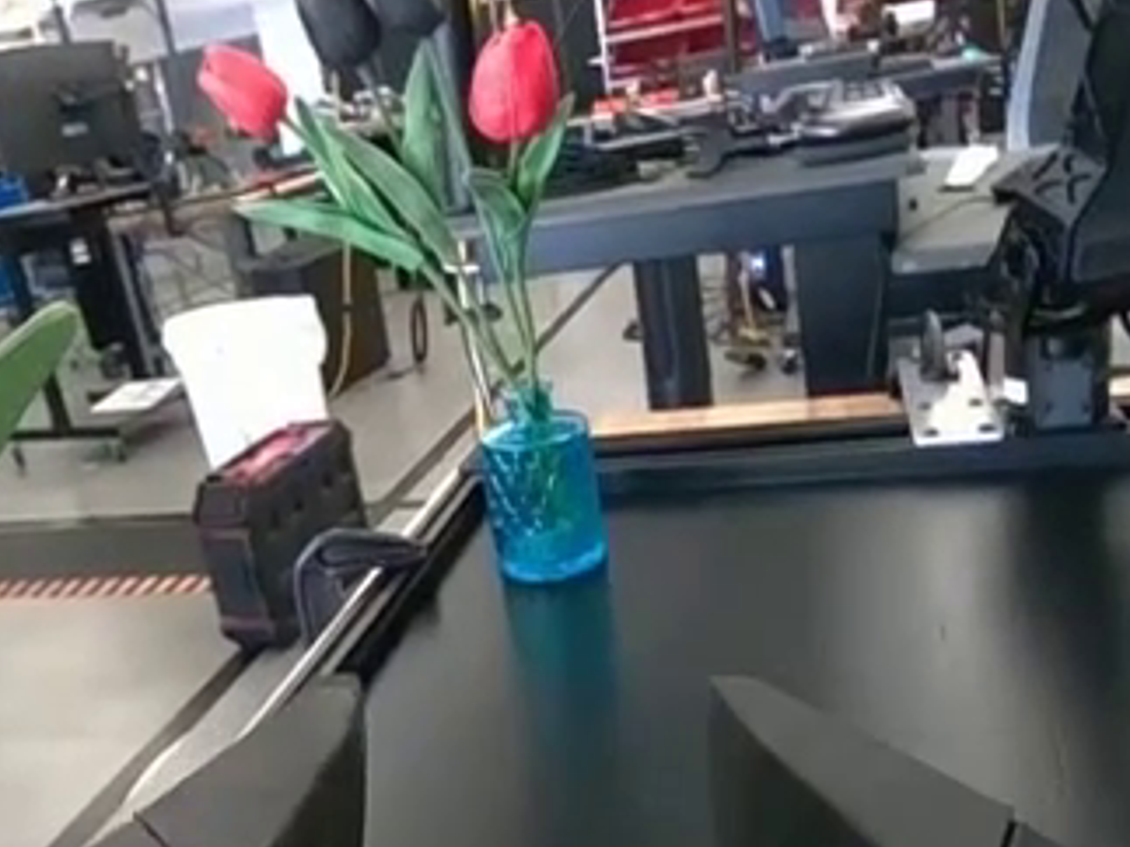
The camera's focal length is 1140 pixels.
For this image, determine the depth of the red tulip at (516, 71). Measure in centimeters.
Approximately 43.7 centimeters.
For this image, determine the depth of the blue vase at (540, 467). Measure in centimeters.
Approximately 60.7 centimeters.
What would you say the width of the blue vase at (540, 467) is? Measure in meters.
Approximately 0.059 meters.
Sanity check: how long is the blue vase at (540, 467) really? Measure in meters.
Approximately 0.100 meters.
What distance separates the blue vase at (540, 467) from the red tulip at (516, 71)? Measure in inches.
Approximately 8.8 inches.
